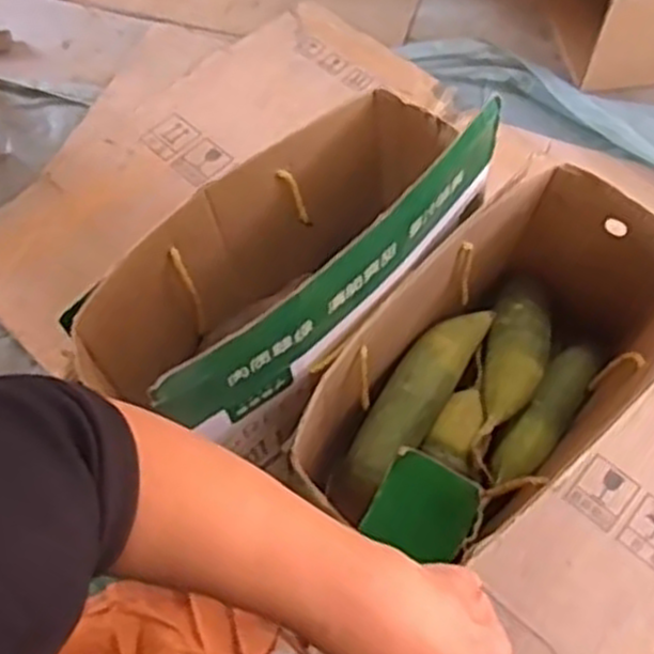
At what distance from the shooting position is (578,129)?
3.545 ft

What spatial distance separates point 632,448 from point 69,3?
1006 millimetres

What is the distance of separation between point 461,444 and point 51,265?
0.560 m

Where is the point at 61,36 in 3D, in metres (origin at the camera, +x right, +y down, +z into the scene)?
(-0.393, -0.430, 1.201)

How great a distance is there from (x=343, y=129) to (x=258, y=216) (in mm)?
114

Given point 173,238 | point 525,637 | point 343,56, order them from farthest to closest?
point 343,56
point 525,637
point 173,238

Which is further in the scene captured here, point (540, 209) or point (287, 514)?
point (540, 209)

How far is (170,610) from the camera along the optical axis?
0.786m

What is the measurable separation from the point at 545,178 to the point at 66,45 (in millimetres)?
797

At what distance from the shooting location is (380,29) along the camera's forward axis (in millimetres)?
1187

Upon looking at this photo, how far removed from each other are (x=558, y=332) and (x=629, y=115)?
16.77 inches

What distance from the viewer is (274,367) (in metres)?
0.603

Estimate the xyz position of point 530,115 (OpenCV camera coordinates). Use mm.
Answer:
(278, -288, 1089)

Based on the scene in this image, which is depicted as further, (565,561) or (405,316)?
(565,561)

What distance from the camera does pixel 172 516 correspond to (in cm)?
34.7

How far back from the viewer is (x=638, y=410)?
35.33 inches

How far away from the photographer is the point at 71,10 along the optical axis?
3.988 ft

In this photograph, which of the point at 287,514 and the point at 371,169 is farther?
the point at 371,169

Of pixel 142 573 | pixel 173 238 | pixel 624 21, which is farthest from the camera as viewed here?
pixel 624 21

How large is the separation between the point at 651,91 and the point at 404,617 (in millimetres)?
982

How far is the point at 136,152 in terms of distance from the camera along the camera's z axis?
1.078 metres

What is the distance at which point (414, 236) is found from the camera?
64.4 cm

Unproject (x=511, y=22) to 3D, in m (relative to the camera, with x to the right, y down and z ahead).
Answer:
(0.281, -0.463, 1.205)
